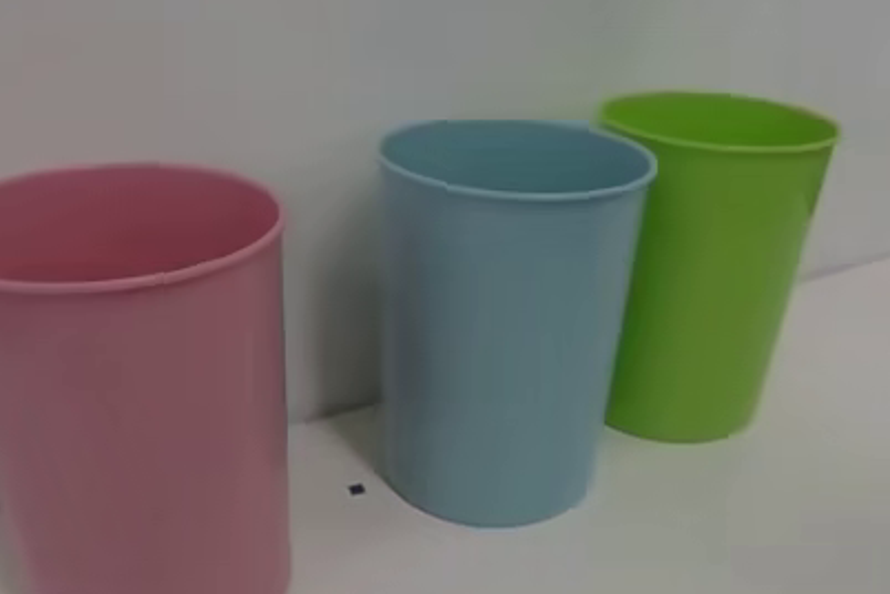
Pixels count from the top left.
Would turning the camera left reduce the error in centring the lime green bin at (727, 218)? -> no
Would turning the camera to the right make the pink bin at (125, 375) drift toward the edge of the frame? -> yes
